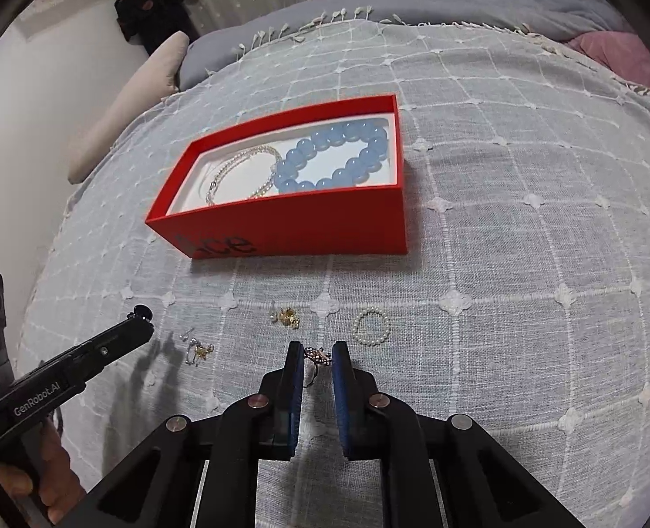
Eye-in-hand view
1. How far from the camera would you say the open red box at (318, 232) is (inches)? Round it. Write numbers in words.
six inches
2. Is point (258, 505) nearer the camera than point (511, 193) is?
yes
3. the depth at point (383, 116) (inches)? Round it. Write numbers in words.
six inches
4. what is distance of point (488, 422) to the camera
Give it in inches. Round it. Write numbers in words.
four inches
